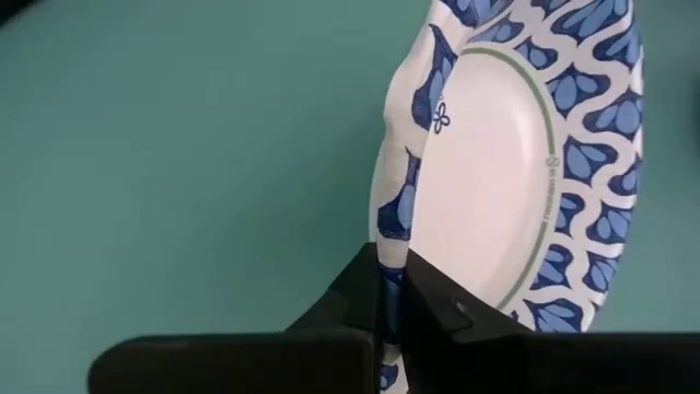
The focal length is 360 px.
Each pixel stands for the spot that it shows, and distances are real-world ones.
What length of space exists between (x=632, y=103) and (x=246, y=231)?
0.631 feet

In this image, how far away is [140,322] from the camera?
17.0cm

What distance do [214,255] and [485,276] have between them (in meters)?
0.135

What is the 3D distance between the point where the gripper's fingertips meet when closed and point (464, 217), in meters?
0.061

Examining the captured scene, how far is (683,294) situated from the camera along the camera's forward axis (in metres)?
0.281

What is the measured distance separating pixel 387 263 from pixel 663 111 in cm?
32.9

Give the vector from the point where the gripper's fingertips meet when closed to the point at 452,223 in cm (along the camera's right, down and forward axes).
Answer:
(3.2, -0.9, 4.2)

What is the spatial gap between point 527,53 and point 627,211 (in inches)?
3.39

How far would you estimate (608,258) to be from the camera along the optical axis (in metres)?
0.162

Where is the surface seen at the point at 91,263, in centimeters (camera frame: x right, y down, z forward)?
(-12.4, 3.0, 16.5)

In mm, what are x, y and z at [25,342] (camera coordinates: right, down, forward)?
(-146, 63, 156)

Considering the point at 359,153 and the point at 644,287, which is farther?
the point at 644,287

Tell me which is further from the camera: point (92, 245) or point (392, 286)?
point (92, 245)

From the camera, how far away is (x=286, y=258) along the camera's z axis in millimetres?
192

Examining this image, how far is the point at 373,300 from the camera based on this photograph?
70mm

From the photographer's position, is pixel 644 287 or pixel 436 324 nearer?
pixel 436 324

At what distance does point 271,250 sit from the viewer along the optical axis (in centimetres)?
19.0

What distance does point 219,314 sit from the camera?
7.08 inches

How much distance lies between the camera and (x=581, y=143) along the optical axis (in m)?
0.167

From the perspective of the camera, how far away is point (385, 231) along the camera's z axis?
86 mm

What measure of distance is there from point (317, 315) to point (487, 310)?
0.032 metres

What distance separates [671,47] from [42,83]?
43.8 centimetres

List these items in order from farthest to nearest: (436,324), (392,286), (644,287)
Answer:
(644,287) → (392,286) → (436,324)

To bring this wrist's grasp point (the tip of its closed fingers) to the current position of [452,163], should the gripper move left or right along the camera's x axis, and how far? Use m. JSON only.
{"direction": "right", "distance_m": 0.031}

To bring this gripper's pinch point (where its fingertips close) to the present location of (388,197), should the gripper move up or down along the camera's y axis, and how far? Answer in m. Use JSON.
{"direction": "up", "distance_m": 0.020}

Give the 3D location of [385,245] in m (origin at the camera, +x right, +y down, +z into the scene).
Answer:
(0.008, 0.011, 0.087)

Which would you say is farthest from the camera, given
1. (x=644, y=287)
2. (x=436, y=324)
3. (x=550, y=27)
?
(x=644, y=287)
